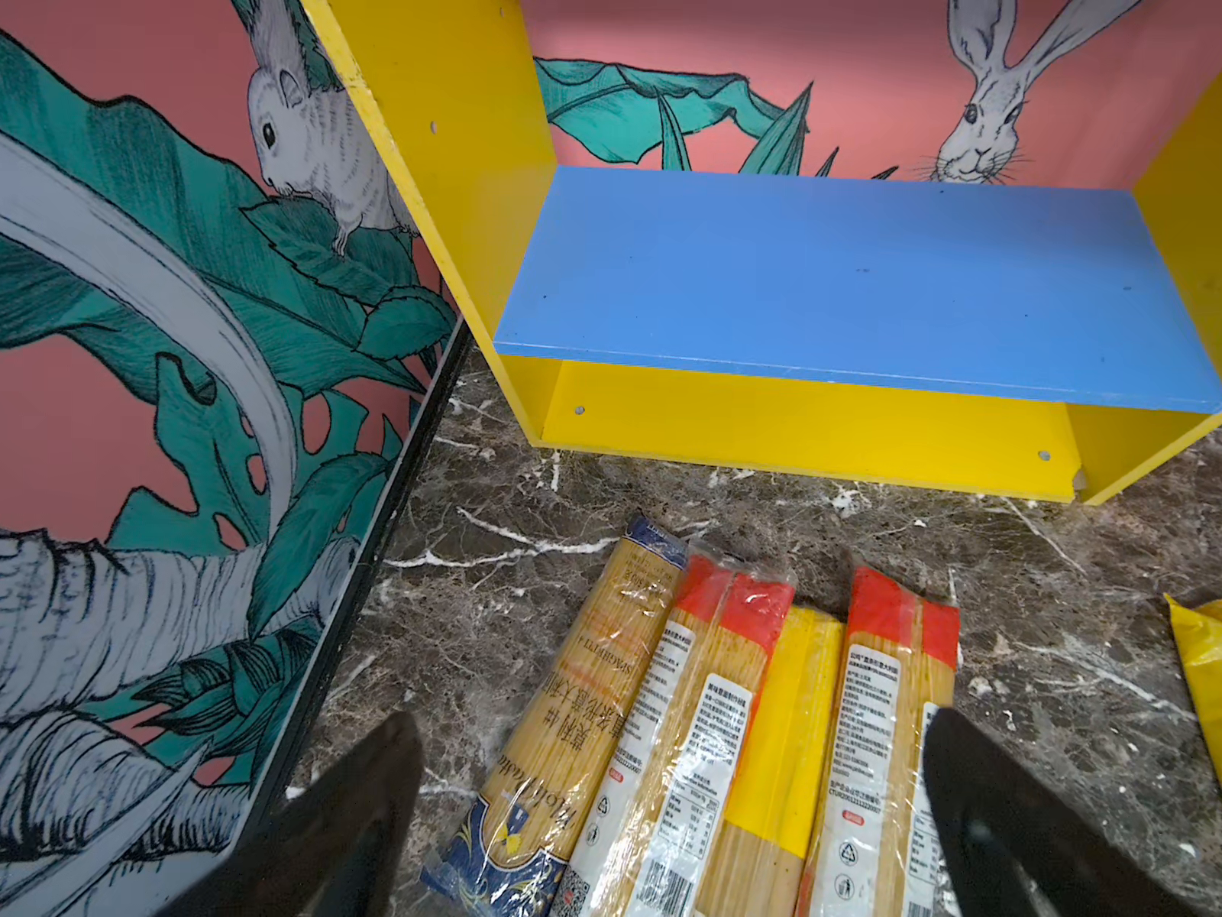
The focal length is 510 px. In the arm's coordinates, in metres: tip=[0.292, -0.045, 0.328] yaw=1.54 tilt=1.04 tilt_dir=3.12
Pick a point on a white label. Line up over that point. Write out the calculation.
White label: at (675, 861)
Where the gripper would land: (678, 779)
Error right in the picture ≈ -0.002 m
Error up in the picture ≈ -0.039 m
Picture right, in the arm's axes = (cos(yaw), sin(yaw)) = (cos(1.54), sin(1.54)) = (0.031, 1.000)
Picture up, in the arm's axes = (-sin(yaw), cos(yaw)) = (-1.000, 0.031)
Move = error right × picture right + error up × picture up = -0.002 × (0.031, 1.000) + (-0.039) × (-1.000, 0.031) = (0.039, -0.003) m
New position = tip + move = (0.292, -0.045) + (0.039, -0.003) = (0.331, -0.048) m
Distance to move = √(0.039² + (-0.003)²) = 0.039 m
Lined up already (within 0.02 m)? 0.039 ≥ 0.02, so no
